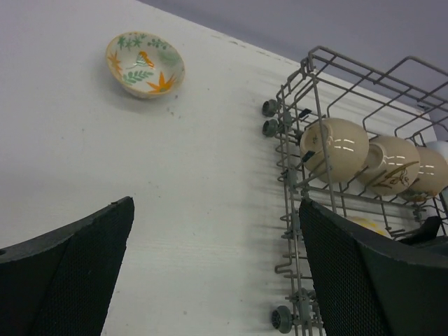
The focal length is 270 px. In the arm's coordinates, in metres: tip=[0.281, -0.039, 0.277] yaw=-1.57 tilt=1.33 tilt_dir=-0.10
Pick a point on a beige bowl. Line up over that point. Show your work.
Beige bowl: pixel (393, 161)
Where the gripper would land: (143, 269)
Gap right in the picture ~ 0.377 m
Gap up in the picture ~ 0.181 m
Picture right, in the arm's axes = (cos(yaw), sin(yaw)) = (cos(-1.57), sin(-1.57)) = (0.001, -1.000)
Picture up, in the arm's axes = (-sin(yaw), cos(yaw)) = (1.000, 0.001)
Move = gap right * picture right + gap up * picture up = 0.377 * (0.001, -1.000) + 0.181 * (1.000, 0.001) = (0.181, -0.377) m
Goal = tip + move = (0.281, -0.039) + (0.181, -0.377) = (0.462, -0.416) m
Distance to move = sqrt(0.181**2 + (-0.377)**2) = 0.418 m
Lined up before moving (within 0.02 m)? 0.418 >= 0.02, so no
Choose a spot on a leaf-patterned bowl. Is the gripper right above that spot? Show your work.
Leaf-patterned bowl: pixel (143, 62)
Where the gripper would land: (143, 269)
Gap right in the picture ~ -0.051 m
Gap up in the picture ~ 0.333 m
Picture right, in the arm's axes = (cos(yaw), sin(yaw)) = (cos(-1.57), sin(-1.57)) = (0.001, -1.000)
Picture up, in the arm's axes = (-sin(yaw), cos(yaw)) = (1.000, 0.001)
Move = gap right * picture right + gap up * picture up = -0.051 * (0.001, -1.000) + 0.333 * (1.000, 0.001) = (0.333, 0.051) m
Goal = tip + move = (0.281, -0.039) + (0.333, 0.051) = (0.614, 0.012) m
Distance to move = sqrt(0.333**2 + 0.051**2) = 0.337 m
Lined up (within 0.02 m)? 0.337 >= 0.02, so no
